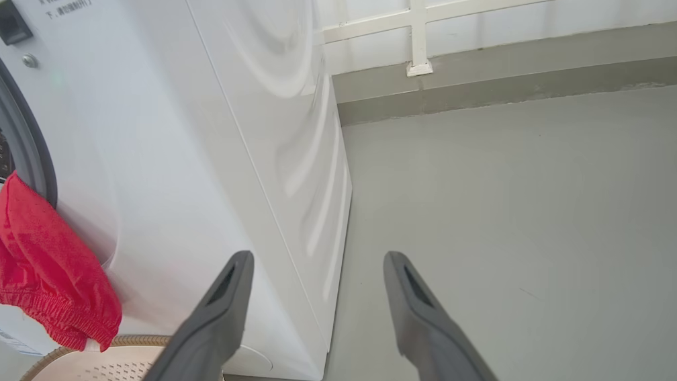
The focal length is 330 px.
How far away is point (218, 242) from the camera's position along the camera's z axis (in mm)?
245

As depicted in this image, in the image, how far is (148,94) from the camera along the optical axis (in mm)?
176

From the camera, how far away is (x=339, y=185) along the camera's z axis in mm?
601

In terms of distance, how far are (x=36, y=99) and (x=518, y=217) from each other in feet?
2.156

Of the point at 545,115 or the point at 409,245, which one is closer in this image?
the point at 409,245

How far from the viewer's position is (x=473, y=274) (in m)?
0.520

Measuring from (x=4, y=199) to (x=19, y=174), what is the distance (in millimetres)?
27

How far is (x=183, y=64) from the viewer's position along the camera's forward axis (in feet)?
0.609

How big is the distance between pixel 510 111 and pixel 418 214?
1.444 ft

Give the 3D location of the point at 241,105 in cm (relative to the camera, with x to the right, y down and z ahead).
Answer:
(-7.4, -6.5, 25.0)

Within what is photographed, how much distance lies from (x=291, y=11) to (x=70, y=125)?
272 mm

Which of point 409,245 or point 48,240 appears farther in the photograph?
point 409,245

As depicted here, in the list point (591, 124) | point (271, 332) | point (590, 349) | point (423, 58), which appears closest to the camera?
point (271, 332)

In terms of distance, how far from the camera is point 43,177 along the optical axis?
0.249 meters

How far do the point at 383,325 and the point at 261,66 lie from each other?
0.380 m

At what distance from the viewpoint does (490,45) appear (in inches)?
42.16

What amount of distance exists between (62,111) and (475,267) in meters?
0.542

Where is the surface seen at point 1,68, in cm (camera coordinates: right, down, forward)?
(-22.1, -8.1, 19.3)

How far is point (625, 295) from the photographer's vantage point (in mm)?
450

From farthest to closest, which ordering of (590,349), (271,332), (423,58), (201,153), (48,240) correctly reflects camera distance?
(423,58), (590,349), (271,332), (48,240), (201,153)

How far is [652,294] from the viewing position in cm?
44.4

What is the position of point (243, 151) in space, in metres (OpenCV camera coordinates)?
(-0.073, -0.030, 0.248)

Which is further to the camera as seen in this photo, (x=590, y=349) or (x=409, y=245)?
(x=409, y=245)
